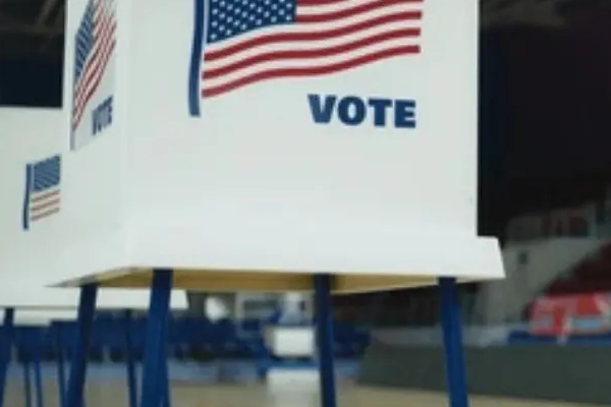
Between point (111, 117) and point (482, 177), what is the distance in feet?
59.7

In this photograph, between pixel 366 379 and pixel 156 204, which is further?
pixel 366 379

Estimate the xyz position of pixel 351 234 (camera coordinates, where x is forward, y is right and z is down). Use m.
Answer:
(1.38, 0.05, 0.03)

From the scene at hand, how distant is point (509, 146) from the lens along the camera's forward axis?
18921mm

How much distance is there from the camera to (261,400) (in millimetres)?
12510

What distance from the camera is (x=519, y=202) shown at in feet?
63.6

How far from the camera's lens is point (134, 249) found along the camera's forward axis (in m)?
1.27

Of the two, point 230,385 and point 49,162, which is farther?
point 230,385

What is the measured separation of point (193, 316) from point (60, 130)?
1690 cm

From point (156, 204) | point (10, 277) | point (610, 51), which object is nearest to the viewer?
point (156, 204)

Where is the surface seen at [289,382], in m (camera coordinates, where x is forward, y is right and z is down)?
(17.22, -0.21, 2.43)

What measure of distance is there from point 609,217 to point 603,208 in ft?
0.65

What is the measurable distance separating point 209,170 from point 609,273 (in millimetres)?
15233

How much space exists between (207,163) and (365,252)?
0.20 meters

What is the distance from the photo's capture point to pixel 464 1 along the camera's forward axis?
1.44 meters

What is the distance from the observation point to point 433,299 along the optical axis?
65.3 feet

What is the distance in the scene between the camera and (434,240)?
141cm

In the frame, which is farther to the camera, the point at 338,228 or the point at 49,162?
the point at 49,162

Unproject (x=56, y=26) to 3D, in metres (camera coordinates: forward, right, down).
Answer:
(18.76, -3.69, -2.63)

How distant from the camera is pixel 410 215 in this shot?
1409mm

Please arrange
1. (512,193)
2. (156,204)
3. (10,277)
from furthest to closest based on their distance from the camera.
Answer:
(512,193), (10,277), (156,204)

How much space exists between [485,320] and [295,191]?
1705 cm

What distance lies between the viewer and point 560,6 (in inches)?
704
